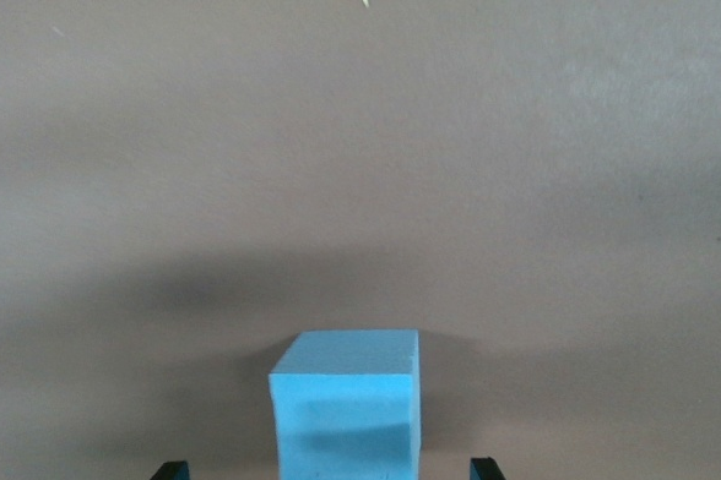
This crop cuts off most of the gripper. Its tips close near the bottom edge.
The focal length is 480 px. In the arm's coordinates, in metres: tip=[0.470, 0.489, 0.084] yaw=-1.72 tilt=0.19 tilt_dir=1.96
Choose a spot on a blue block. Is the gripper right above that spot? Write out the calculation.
Blue block: pixel (347, 421)
Going straight down, the gripper lands at: (338, 447)
Error right in the image ≈ 0.003 m
Error up in the image ≈ 0.011 m
Image right, in the arm's axes = (cos(yaw), sin(yaw)) = (cos(-1.72), sin(-1.72)) = (-0.149, -0.989)
Image up, in the arm's axes = (-sin(yaw), cos(yaw)) = (0.989, -0.149)
Move = error right * image right + error up * image up = 0.003 * (-0.149, -0.989) + 0.011 * (0.989, -0.149) = (0.010, -0.005) m
New position = tip + move = (0.470, 0.489) + (0.010, -0.005) = (0.480, 0.484) m
Length of the move = sqrt(0.010^2 + (-0.005)^2) = 0.011 m
Lined up (within 0.02 m)? 0.011 < 0.02, so yes
